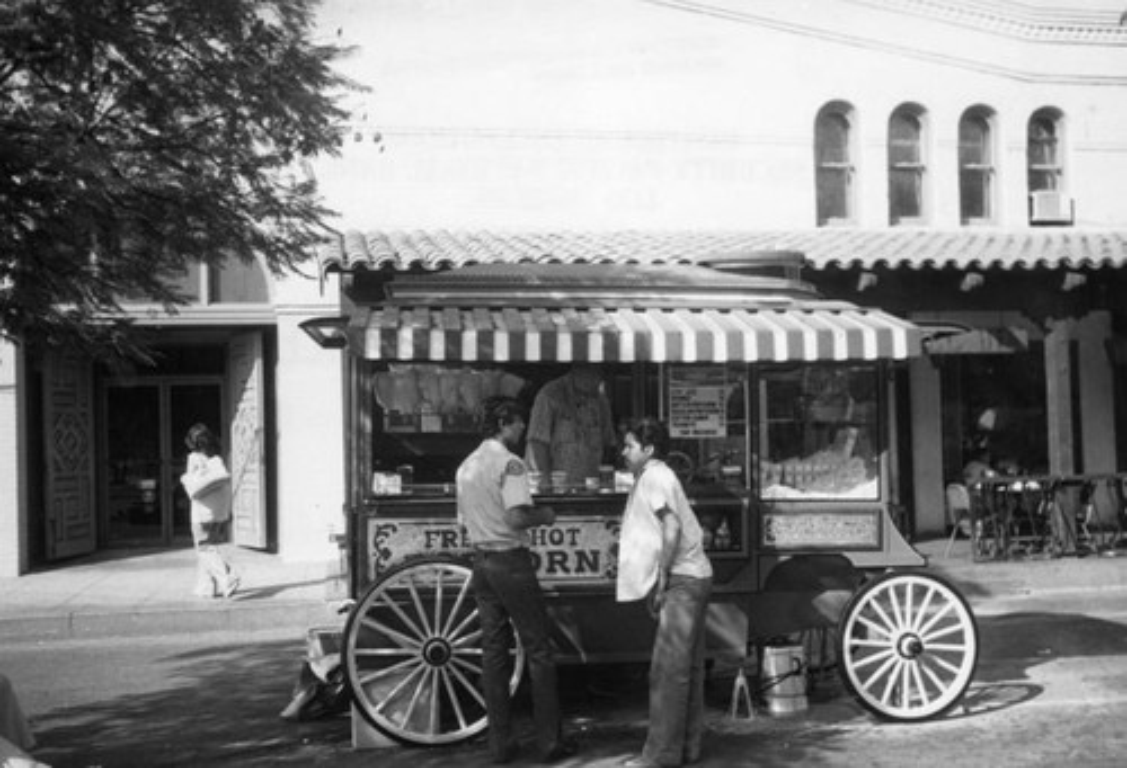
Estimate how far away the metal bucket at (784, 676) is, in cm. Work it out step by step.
Endpoints: (782, 645), (786, 715)
Actual size ~ 41.1 cm
Size in the image = sqrt((786 - 782)**2 + (715 - 645)**2) = 70 px
Focal length ~ 1270 px
Depth = focal length * actual size / size in the image = 1270 * 41.1 / 70 = 745.7 cm
